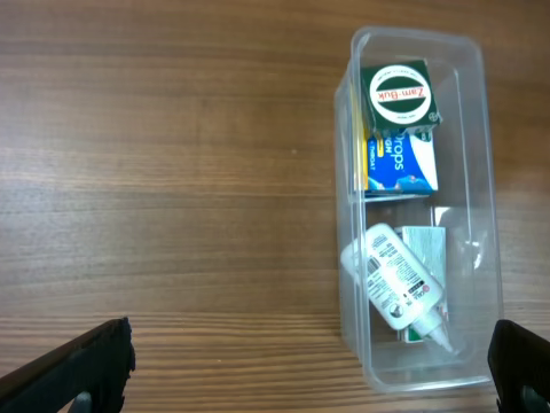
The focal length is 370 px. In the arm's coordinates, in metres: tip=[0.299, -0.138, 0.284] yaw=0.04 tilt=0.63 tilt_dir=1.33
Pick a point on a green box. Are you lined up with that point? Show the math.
Green box: pixel (400, 107)
Going straight down, the gripper lands at: (255, 281)
Offset right in the image ~ 0.116 m
Offset up in the image ~ 0.155 m
Image right, in the arm's axes = (cos(yaw), sin(yaw)) = (cos(0.04), sin(0.04)) = (0.999, 0.040)
Image up, in the arm's axes = (-sin(yaw), cos(yaw)) = (-0.040, 0.999)
Move = offset right * image right + offset up * image up = 0.116 * (0.999, 0.040) + 0.155 * (-0.040, 0.999) = (0.110, 0.159) m
Goal = tip + move = (0.299, -0.138) + (0.110, 0.159) = (0.409, 0.021) m
Distance to move = sqrt(0.110**2 + 0.159**2) = 0.193 m
Lined up (within 0.02 m)? 0.193 >= 0.02, so no
